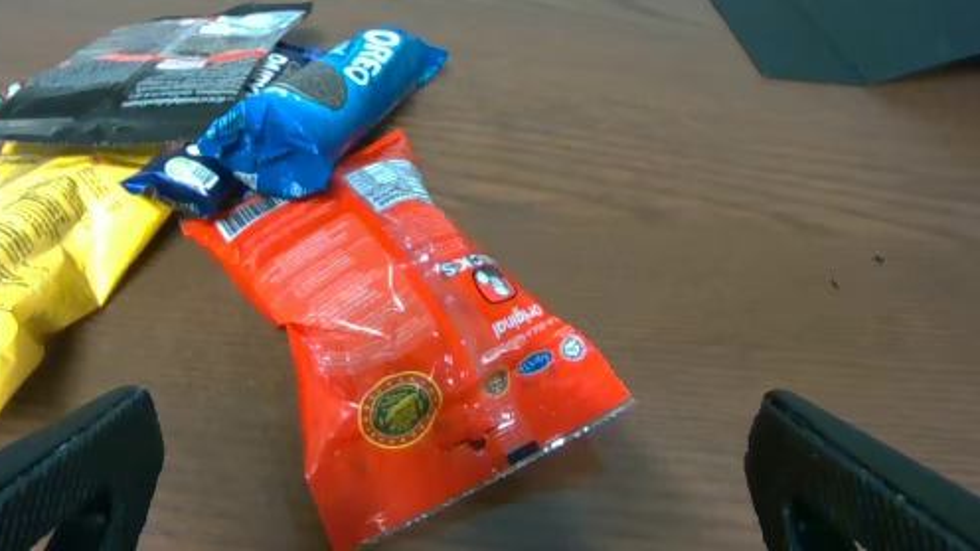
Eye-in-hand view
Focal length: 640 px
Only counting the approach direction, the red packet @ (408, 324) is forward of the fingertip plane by 11.0 cm.
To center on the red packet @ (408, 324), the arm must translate left.
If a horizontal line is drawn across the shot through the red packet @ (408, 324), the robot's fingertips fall below it.
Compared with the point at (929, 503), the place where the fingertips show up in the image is higher.
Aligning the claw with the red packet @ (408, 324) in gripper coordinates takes 1.4 cm left and 6.6 cm down.
